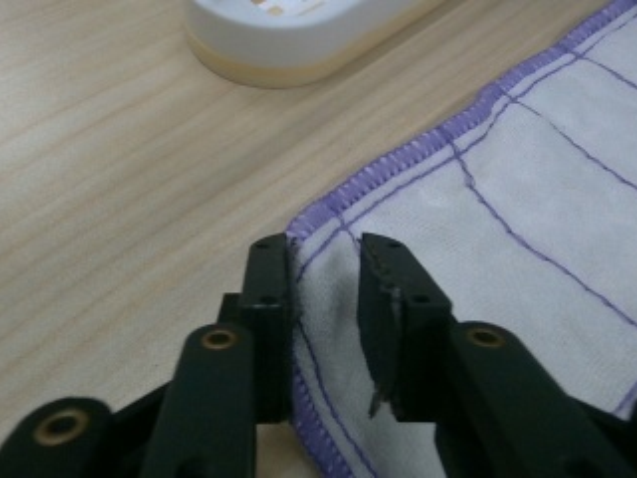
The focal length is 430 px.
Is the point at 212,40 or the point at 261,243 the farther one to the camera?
the point at 212,40

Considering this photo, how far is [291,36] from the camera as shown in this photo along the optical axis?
0.135 metres

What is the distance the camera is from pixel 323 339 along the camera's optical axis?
97mm

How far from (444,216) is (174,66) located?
0.108m

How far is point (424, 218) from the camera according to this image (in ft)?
0.436

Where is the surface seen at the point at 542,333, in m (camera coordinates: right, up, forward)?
(0.061, -0.026, 0.121)

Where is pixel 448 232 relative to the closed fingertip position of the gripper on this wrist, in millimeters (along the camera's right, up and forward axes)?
(37, 10, 18)

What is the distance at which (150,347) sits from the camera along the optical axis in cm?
10.7

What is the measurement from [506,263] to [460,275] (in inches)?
0.65

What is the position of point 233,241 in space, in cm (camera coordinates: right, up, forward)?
(-2.5, -0.1, 12.4)

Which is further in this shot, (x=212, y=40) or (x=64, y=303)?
(x=212, y=40)

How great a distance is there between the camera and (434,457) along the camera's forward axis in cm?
8.9

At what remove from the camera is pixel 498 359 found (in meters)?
0.063

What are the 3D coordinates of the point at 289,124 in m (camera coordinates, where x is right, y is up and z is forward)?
(-0.010, 0.039, 0.146)

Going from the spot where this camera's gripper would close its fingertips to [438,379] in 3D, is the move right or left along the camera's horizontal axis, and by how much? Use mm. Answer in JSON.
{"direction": "right", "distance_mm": 18}

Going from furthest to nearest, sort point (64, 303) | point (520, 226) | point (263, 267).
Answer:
1. point (520, 226)
2. point (64, 303)
3. point (263, 267)

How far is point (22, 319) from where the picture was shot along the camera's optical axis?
0.349 ft

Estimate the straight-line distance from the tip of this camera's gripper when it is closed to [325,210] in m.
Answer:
0.016

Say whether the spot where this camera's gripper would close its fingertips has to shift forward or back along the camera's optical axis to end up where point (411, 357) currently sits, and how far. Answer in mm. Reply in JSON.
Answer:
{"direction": "back", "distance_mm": 42}

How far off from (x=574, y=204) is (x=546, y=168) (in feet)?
0.049

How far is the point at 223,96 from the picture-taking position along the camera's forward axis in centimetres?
14.9

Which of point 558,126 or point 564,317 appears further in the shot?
point 558,126

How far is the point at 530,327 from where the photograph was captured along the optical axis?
12.2 cm

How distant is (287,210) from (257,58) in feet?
0.173

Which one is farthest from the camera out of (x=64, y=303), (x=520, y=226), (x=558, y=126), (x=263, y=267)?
(x=558, y=126)

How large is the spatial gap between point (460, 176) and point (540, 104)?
0.050m
